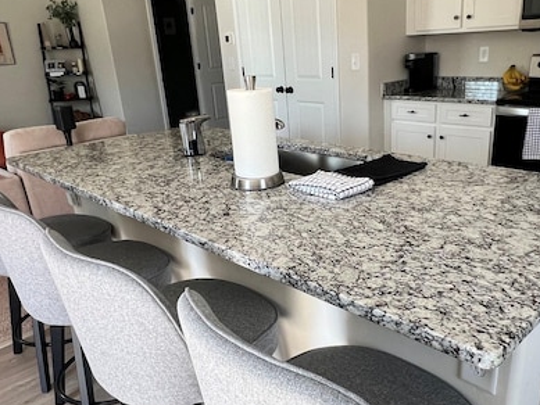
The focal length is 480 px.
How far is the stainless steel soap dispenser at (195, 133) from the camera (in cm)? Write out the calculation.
Opposite edges: (194, 115), (194, 157)
Physical span: about 17.1 cm
Apparent span = 157 - 115 = 42 px
Depth = focal length * physical span / apparent span = 480 * 17.1 / 42 = 195.4 cm
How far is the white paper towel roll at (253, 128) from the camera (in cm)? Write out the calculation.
Opposite edges: (249, 90), (258, 179)
Physical span: about 26.2 cm
Apparent span = sqrt((258 - 249)^2 + (179 - 90)^2) = 89 px
Depth = focal length * physical span / apparent span = 480 * 26.2 / 89 = 141.3 cm
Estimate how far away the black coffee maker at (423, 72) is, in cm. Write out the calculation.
Opposite edges: (421, 52), (421, 93)
Physical span: about 33.6 cm
Apparent span = 93 - 52 = 41 px
Depth = focal length * physical span / apparent span = 480 * 33.6 / 41 = 393.4 cm
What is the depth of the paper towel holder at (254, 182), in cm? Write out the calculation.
Opposite edges: (230, 182), (284, 180)
Physical span: about 16.6 cm
Apparent span = sqrt((284 - 230)^2 + (182 - 180)^2) = 54 px
Depth = focal length * physical span / apparent span = 480 * 16.6 / 54 = 147.6 cm
